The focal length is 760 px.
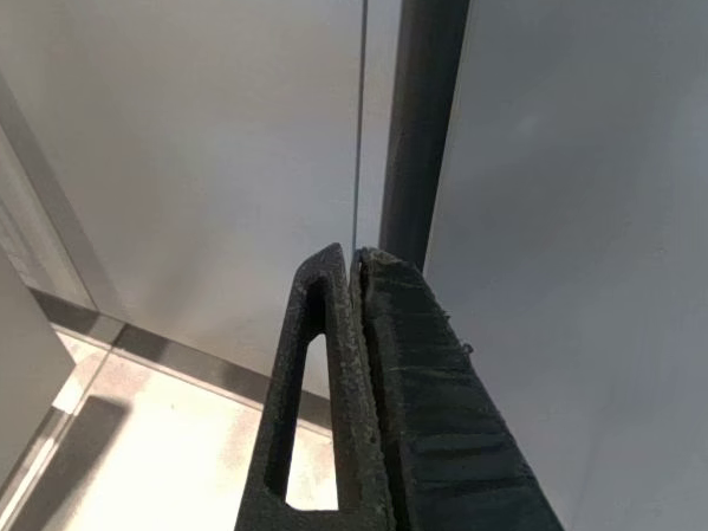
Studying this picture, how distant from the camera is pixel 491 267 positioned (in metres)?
0.388

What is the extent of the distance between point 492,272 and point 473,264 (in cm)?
1.0

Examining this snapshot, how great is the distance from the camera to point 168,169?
56.7 cm

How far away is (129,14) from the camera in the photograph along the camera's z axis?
449 mm

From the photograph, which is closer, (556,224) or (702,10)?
(702,10)

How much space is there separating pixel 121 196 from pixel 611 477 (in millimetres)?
431

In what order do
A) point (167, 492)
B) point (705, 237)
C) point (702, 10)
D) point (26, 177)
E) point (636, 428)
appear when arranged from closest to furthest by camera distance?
point (702, 10) < point (705, 237) < point (636, 428) < point (26, 177) < point (167, 492)

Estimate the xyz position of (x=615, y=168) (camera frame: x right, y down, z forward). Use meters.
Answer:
(0.101, -0.038, 0.309)

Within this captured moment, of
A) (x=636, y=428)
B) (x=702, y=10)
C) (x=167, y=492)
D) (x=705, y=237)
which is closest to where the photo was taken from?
(x=702, y=10)

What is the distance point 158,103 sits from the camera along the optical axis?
509 mm

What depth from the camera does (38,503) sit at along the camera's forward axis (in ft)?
2.734

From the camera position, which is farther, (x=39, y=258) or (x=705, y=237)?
(x=39, y=258)

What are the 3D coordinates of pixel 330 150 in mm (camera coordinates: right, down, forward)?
(-17, -72, 488)

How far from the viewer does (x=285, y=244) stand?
59.3 centimetres

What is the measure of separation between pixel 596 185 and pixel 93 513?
719 millimetres

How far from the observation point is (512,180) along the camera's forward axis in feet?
1.099

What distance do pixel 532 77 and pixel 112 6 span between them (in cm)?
27.5

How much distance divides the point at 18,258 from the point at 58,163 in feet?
0.825

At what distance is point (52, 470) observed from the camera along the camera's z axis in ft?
2.799

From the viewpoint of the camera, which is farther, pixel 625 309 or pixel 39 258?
pixel 39 258

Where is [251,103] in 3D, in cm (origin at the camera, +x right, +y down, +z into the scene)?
(-6.6, -10.0, 47.7)

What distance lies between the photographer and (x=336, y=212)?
536 mm

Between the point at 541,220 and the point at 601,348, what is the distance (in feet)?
0.321
